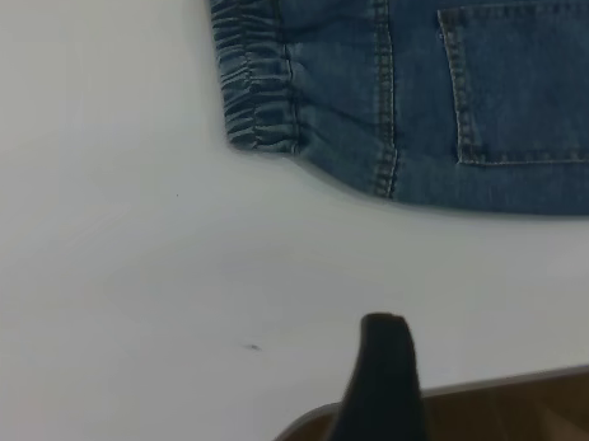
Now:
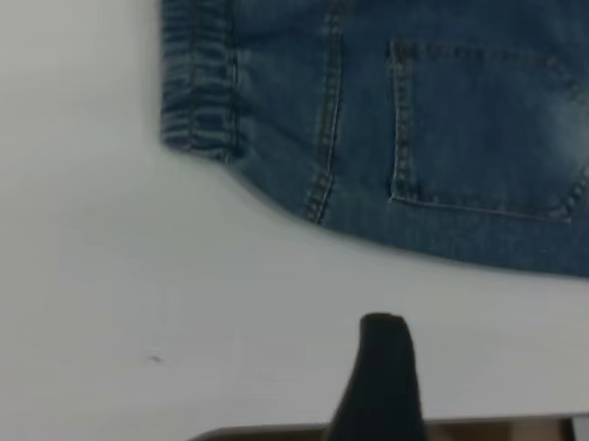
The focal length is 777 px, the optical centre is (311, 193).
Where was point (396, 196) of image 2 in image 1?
[463, 160]
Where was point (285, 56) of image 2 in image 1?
[335, 43]
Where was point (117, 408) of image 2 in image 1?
[222, 394]
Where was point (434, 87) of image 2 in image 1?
[487, 49]
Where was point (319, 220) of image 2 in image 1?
[390, 195]
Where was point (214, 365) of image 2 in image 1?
[308, 344]
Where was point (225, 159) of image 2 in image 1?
[291, 150]
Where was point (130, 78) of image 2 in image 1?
[192, 87]
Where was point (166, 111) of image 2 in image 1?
[228, 113]
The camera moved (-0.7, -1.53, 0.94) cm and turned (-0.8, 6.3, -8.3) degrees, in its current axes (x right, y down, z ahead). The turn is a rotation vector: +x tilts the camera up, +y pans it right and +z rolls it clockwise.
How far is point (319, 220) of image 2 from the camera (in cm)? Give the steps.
Same point in image 1: (390, 195)
Lens distortion: small
With the camera's turn undone = (390, 195) rotated by (0.8, -6.3, 8.3) degrees = (304, 189)
Shift in y = 189 - 220 = -31 px
Pixels from centre = 189 - 193 = -4 px
Depth = (focal length × move down - pixels from centre × move ahead) / shift = (777 × (-1.53) - (-4) × 0.94) / (-31) = (-1188.81 - (-3.76)) / (-31) = -1185.05 / (-31) = 38.2 cm
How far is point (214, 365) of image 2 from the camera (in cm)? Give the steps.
Same point in image 1: (308, 344)
Lens distortion: small
With the camera's turn undone = (308, 344) rotated by (0.8, -6.3, 8.3) degrees = (201, 326)
Shift in y = 326 - 365 = -39 px
Pixels from centre = 326 - 193 = 133 px
Depth = (focal length × move down - pixels from centre × move ahead) / shift = (777 × (-1.53) - 133 × 0.94) / (-39) = (-1188.81 - 125.02) / (-39) = -1313.83 / (-39) = 33.7 cm
